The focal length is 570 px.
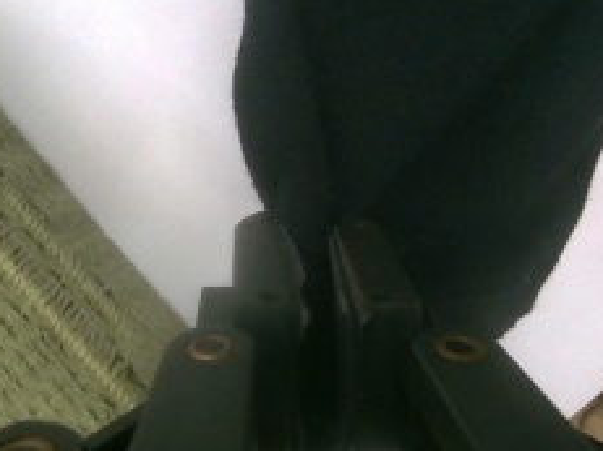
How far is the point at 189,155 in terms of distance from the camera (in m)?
0.300

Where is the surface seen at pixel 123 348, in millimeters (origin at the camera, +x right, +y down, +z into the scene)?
(-66, 45, 204)

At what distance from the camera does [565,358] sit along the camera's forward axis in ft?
1.102

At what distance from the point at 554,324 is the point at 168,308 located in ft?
0.711

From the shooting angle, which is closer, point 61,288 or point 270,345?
point 270,345

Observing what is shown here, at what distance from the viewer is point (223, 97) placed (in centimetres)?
30.1

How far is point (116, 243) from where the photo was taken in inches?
11.68

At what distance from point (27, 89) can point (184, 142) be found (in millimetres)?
87

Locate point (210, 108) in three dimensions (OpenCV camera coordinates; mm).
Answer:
(-49, -63, 300)

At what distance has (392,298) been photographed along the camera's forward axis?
0.082m

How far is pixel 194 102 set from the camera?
0.981 feet

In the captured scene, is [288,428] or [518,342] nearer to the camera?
[288,428]

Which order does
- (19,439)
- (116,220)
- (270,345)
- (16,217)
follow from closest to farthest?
(19,439) → (270,345) → (16,217) → (116,220)

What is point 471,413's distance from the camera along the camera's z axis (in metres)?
0.063

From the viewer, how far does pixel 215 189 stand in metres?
0.303

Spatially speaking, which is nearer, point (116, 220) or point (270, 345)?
point (270, 345)

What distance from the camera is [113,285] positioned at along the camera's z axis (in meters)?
0.248

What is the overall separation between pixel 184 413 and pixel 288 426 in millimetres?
27

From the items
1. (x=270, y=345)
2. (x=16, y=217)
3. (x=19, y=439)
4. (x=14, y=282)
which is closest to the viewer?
(x=19, y=439)

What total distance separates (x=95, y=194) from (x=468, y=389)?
0.865 ft

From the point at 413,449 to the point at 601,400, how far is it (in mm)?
328

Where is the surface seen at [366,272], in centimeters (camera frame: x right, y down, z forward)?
(1.0, 0.7, 8.9)

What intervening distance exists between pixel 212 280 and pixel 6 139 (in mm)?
125
